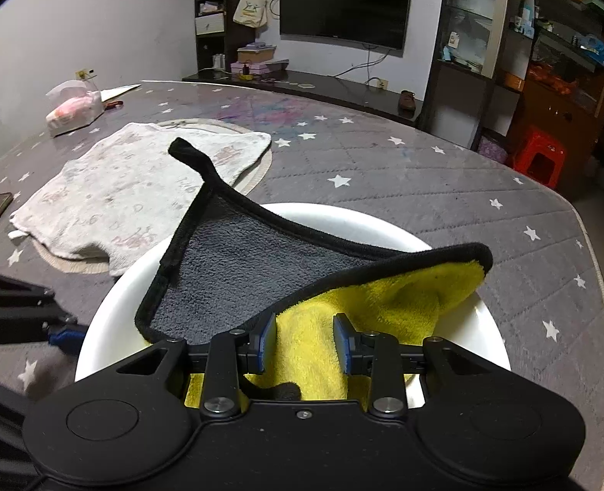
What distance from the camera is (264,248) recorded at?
161 millimetres

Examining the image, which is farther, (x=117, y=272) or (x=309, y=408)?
(x=117, y=272)

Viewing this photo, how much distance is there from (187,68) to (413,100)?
195.0cm

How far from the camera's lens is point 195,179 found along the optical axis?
0.295 meters

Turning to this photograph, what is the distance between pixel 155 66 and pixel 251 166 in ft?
7.675

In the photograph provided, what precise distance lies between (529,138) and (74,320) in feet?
7.014

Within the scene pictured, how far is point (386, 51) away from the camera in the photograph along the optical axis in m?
1.739

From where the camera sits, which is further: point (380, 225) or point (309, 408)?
point (380, 225)

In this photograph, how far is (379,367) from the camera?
72 mm

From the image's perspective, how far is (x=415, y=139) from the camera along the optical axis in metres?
0.400

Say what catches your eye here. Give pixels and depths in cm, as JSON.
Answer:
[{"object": "soft yellow-grey microfibre cloth", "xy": [381, 302], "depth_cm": 12.1}]

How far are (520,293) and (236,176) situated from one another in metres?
0.303

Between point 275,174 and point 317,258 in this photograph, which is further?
point 275,174

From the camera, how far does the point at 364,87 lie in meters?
1.963

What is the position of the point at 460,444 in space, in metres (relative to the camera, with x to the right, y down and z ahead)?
(0.030, 0.037, 0.038)

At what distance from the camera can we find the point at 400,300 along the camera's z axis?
0.395ft

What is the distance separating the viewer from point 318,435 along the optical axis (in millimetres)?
47

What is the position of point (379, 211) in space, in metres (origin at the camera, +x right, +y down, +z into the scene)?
(0.073, -0.032, 0.266)
